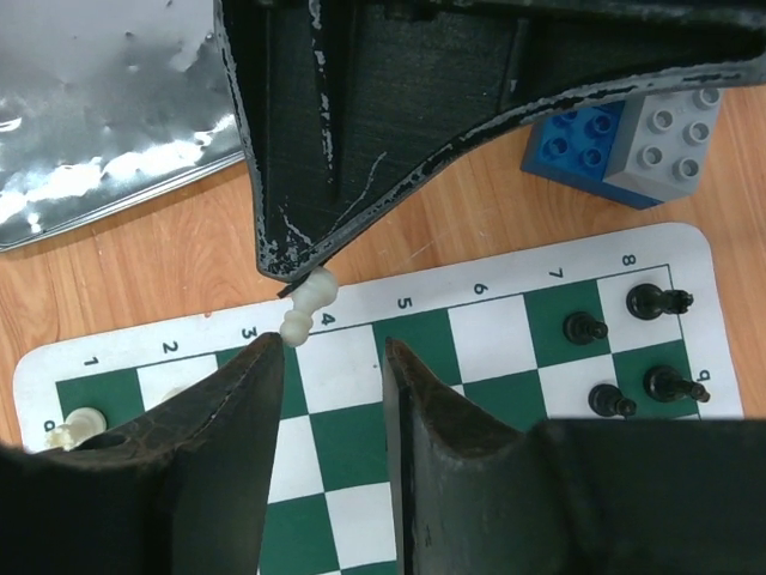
**Does the board at (x=520, y=283) lie on the left-hand or right-hand side of the gripper?
Options: left | right**
right

**Identify whether the silver tray at (x=29, y=144) is left or right of the gripper in the image.
Options: left | right**
left

**What is the forward (approach-axis) distance from the jaw tips to the silver tray at (x=29, y=144)?
Options: 18.0cm | 12.1cm**
12.1cm

**What is the remaining forward travel for the fingers to reach the board at (x=520, y=283)?
Options: 16.0cm | 7.6cm**
7.6cm

